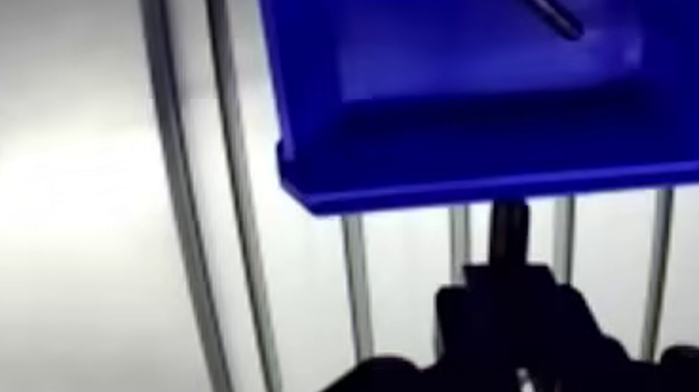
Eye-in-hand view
The z-distance from the camera to pixel [582, 250] is 13.2 inches.
Along the camera's viewing axis, pixel [215, 92] is 12.6 inches out.
Pixel [170, 149] appears at a camera distance of 12.9 inches.
A straight line from pixel [453, 6] to pixel [170, 149] would be 5.5 inches long.
Seen from the camera, pixel [57, 181] lies at a depth of 13.0 inches.
Of pixel [453, 6] and pixel [331, 341], the one farther from the camera is pixel [331, 341].
Pixel [658, 128] sits 10.8 inches from the camera.
